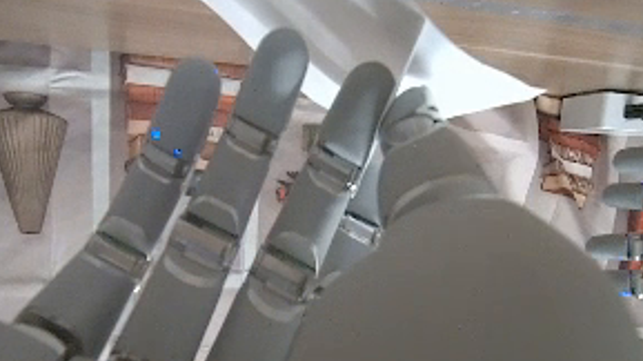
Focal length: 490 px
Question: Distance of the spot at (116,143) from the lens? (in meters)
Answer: 0.551 meters

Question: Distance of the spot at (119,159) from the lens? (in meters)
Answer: 0.552 meters

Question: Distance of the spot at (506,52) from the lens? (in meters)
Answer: 0.524 meters

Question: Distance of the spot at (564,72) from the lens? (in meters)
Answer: 0.620 meters

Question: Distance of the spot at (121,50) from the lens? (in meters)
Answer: 0.525 meters

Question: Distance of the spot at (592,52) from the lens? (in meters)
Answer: 0.523 meters

